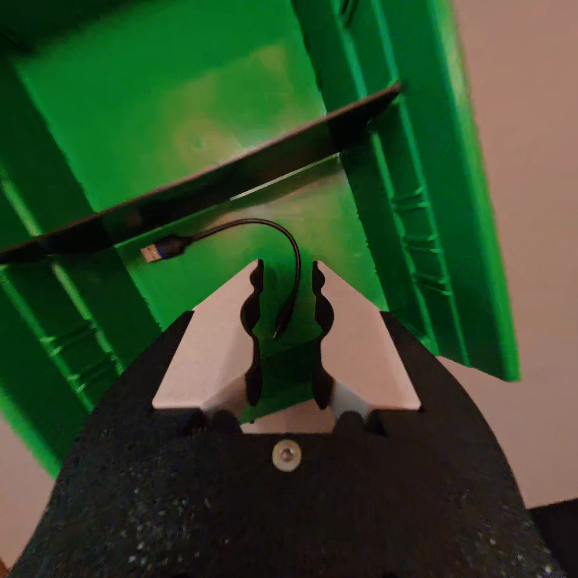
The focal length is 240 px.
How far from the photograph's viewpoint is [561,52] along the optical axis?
0.553 ft

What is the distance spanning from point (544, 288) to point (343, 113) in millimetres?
232

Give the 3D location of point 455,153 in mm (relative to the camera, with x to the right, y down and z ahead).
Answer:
(62, -51, 90)

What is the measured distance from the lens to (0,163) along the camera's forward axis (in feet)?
0.422

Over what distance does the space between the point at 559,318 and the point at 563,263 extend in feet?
0.163

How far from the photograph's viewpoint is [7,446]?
0.226 metres

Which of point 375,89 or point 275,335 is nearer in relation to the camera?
point 375,89

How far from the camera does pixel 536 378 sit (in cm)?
22.5

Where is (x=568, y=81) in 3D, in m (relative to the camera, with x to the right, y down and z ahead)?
(0.199, -0.148, 0.172)

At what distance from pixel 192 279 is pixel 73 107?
139 mm

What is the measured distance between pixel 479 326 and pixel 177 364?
0.424 feet

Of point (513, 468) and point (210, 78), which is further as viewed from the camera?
point (513, 468)

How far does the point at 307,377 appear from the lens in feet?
0.558

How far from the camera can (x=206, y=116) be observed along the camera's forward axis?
0.171 meters

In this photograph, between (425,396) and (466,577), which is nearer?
(466,577)

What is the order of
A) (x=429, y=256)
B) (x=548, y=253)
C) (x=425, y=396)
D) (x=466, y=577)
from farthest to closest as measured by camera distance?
(x=548, y=253)
(x=429, y=256)
(x=425, y=396)
(x=466, y=577)

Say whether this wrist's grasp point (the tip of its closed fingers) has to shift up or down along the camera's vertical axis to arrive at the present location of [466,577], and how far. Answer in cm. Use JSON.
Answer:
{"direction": "down", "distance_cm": 5.8}

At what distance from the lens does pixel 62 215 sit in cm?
15.3

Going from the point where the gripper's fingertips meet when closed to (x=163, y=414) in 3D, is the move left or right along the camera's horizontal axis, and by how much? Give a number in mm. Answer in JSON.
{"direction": "left", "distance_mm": 32}

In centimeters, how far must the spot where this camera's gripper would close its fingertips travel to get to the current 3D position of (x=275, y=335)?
7.2

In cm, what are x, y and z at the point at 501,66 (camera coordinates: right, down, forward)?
(14.8, -15.5, 17.0)

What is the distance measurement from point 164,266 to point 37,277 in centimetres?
7.3

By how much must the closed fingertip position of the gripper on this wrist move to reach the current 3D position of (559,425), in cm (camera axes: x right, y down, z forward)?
(26.5, 14.8, 8.5)

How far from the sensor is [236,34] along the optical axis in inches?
6.32

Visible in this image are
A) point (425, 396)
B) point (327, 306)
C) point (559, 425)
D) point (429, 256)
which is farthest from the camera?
point (559, 425)

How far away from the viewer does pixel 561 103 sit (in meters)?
0.176

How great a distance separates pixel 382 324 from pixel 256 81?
0.183 metres
